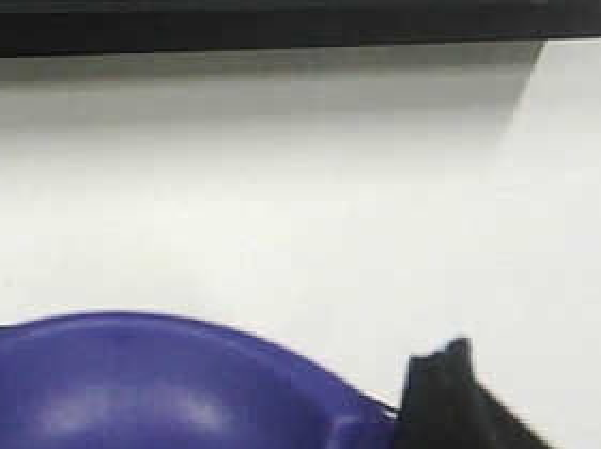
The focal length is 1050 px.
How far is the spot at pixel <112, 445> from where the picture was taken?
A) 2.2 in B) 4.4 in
B
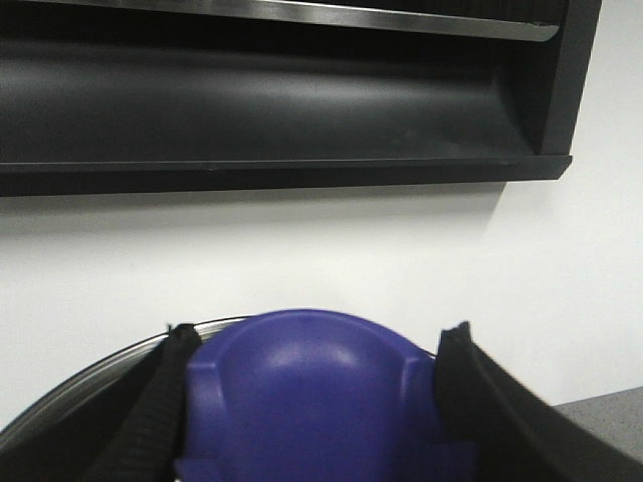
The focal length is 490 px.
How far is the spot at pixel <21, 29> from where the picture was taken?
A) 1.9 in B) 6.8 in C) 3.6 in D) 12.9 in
D
